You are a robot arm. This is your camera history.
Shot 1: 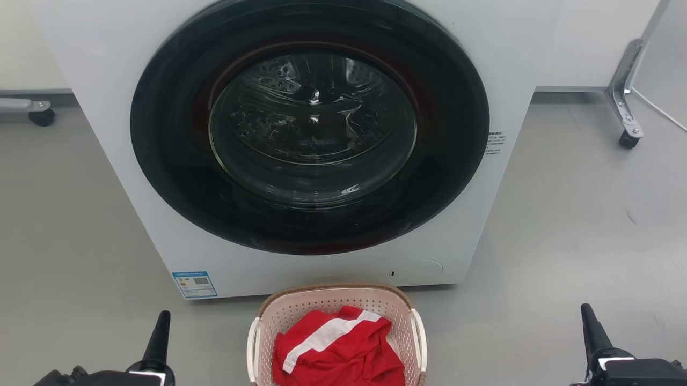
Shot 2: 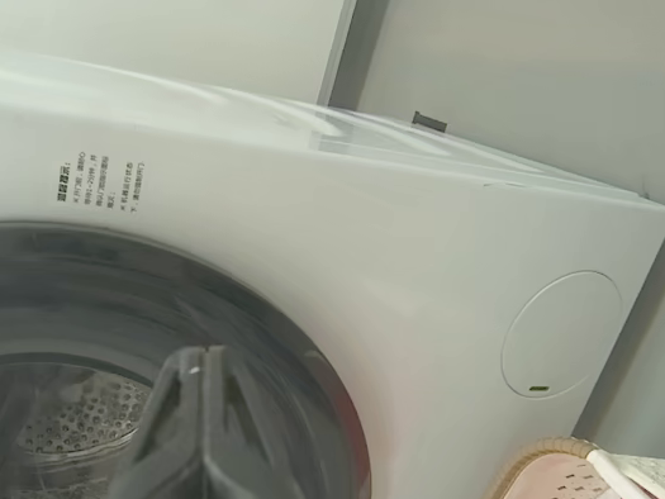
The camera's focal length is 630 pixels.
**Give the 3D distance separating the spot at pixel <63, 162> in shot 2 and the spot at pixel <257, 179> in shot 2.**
I'd say 11.3 cm.

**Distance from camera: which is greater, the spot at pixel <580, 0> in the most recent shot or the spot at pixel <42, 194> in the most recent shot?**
The spot at pixel <580, 0> in the most recent shot.

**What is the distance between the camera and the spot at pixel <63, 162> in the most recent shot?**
Roughly 34.3 cm.

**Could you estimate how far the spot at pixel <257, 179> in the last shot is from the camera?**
39.0 cm or so.

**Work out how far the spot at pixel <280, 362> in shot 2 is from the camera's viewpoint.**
The depth is 40.7 cm.

